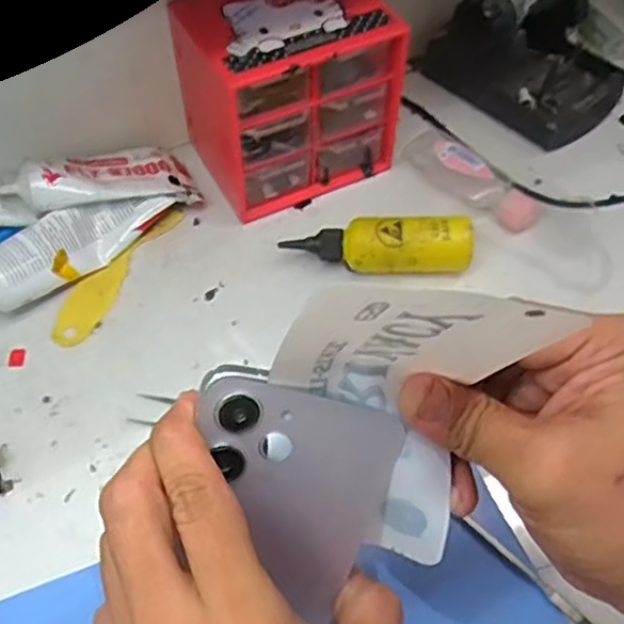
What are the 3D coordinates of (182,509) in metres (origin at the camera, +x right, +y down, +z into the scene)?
(-0.042, 0.064, 0.232)

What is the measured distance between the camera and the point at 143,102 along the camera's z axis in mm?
537

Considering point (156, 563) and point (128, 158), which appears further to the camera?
point (128, 158)

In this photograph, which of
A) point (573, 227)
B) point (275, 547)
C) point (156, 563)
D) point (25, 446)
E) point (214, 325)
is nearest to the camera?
point (156, 563)

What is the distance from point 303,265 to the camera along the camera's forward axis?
1.534 ft

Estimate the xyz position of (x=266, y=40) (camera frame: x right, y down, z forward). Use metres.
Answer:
(-0.028, -0.166, 0.426)

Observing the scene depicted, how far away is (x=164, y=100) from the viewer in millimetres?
537

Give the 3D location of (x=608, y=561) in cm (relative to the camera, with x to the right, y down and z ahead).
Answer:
(9.3, 7.8, 22.9)

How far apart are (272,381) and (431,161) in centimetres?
30.6

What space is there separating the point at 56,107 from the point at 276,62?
0.212m

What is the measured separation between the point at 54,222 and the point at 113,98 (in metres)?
0.135

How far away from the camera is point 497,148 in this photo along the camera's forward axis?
54.5 cm

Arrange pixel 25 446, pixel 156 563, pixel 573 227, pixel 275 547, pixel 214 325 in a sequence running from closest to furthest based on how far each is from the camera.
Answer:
pixel 156 563 → pixel 275 547 → pixel 25 446 → pixel 214 325 → pixel 573 227

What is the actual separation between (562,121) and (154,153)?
0.302 metres

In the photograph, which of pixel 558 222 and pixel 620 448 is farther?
pixel 558 222

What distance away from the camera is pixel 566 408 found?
244mm

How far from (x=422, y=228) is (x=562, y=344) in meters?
0.207

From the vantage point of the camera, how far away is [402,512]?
275 millimetres

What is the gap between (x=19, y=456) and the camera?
40.1 centimetres

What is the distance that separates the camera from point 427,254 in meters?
0.448

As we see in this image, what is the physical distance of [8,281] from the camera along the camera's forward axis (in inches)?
16.52

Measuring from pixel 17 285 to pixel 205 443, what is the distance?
0.766ft

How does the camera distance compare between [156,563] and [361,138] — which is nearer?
[156,563]
